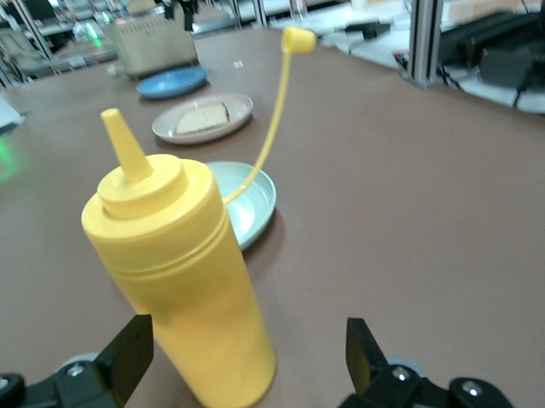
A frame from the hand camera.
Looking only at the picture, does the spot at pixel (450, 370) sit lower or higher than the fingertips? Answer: Lower.
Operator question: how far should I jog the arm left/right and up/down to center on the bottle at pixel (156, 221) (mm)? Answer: Left 34mm, then up 58mm.
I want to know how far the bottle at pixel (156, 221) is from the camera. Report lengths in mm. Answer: 122mm.
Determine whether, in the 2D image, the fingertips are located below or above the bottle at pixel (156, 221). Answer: Below.
